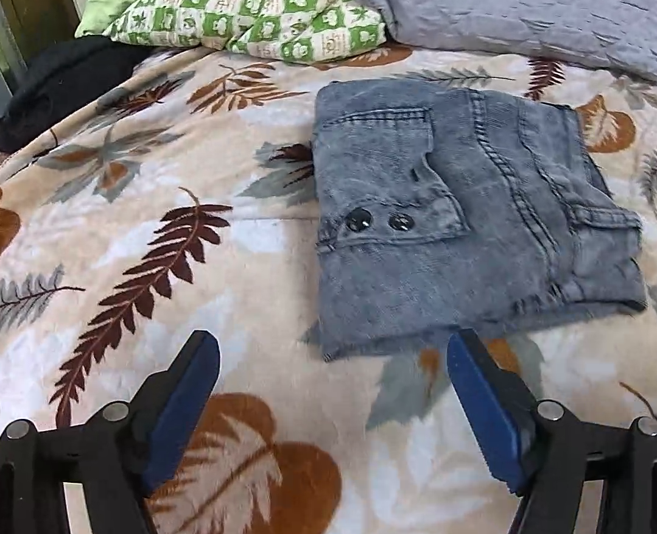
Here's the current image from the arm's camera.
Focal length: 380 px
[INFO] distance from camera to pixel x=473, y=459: 17.6 centimeters
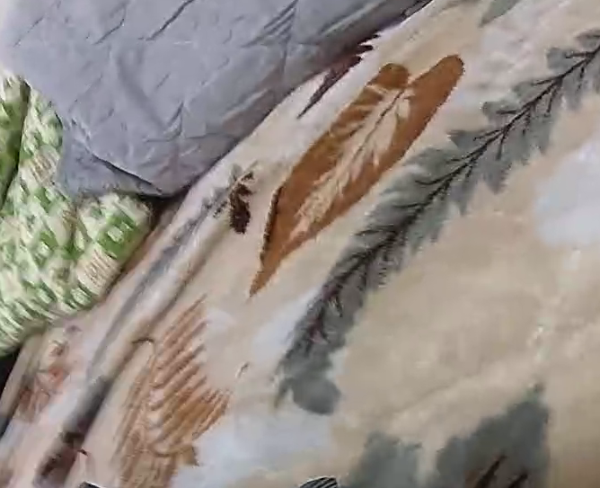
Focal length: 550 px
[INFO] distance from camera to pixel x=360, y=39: 46.0 centimeters
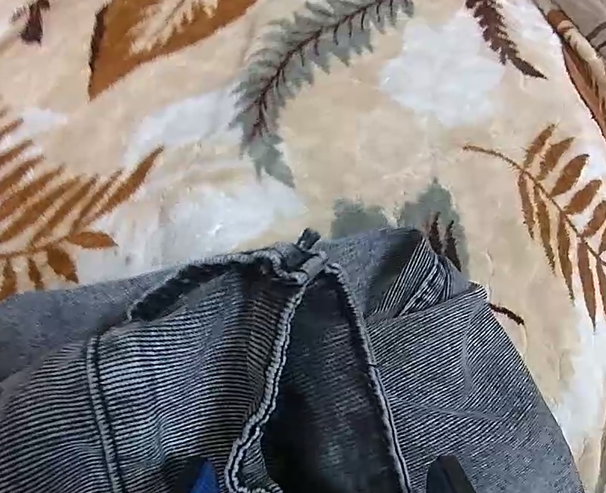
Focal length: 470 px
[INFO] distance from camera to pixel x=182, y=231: 20.3 centimeters
